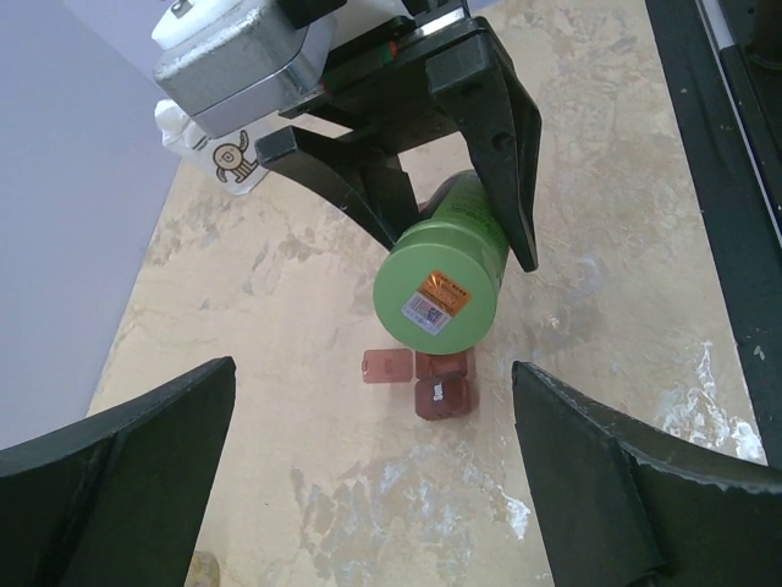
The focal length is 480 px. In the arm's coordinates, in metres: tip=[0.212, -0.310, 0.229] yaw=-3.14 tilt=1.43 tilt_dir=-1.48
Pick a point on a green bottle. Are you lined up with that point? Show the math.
Green bottle: at (438, 281)
Spot straight below the gripper: (559, 487)
Gap right in the picture ~ 0.014 m, ignoring height (the point only appears left of the landing spot because of the viewpoint)
Gap up in the picture ~ 0.043 m
Picture right, in the arm's axes = (cos(yaw), sin(yaw)) = (cos(-3.14), sin(-3.14)) = (-1.000, -0.002)
Picture up, in the arm's axes = (-sin(yaw), cos(yaw)) = (0.002, -1.000)
Move = gap right * picture right + gap up * picture up = 0.014 * (-1.000, -0.002) + 0.043 * (0.002, -1.000) = (-0.014, -0.043) m
New position = tip + move = (0.212, -0.310) + (-0.014, -0.043) = (0.198, -0.353) m
Distance to move = sqrt((-0.014)**2 + (-0.043)**2) = 0.045 m
Lined up (within 0.02 m)? 0.045 >= 0.02, so no
